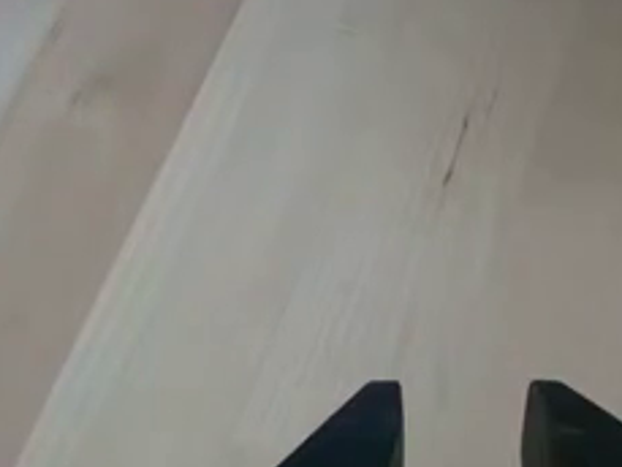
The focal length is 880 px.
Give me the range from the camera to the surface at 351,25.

10.2in

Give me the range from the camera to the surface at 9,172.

9.8in

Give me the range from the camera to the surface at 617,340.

8.8in

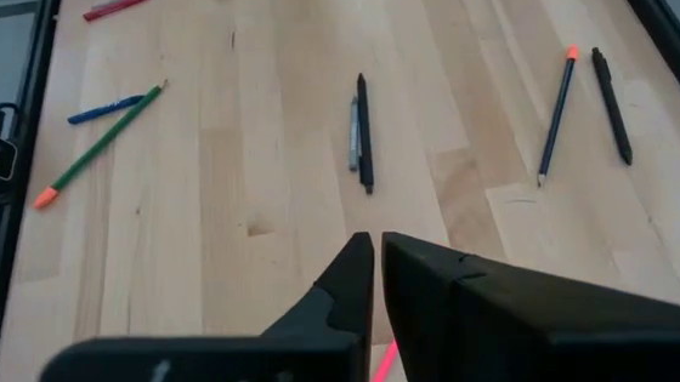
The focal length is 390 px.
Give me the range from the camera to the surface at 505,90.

16.9in

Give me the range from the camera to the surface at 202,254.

15.0in

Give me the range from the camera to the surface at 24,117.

17.7in

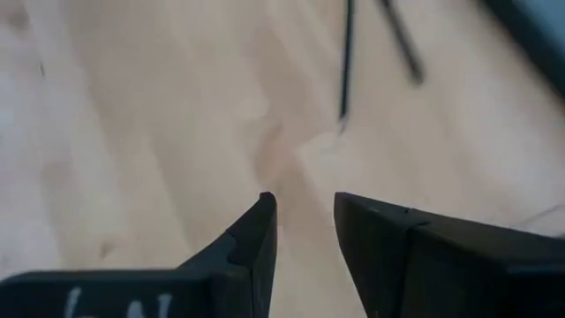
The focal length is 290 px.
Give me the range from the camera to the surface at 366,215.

3.2in

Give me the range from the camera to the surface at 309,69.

12.2in

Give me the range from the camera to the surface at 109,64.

13.8in

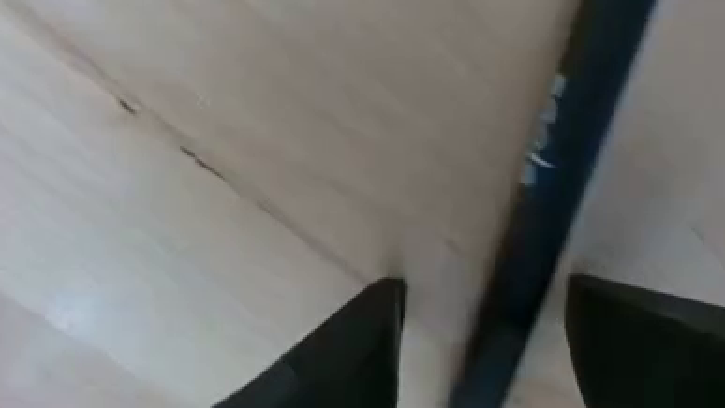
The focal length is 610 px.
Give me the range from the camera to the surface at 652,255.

3.7in

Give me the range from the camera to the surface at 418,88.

3.4in

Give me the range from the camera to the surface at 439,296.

4.1in

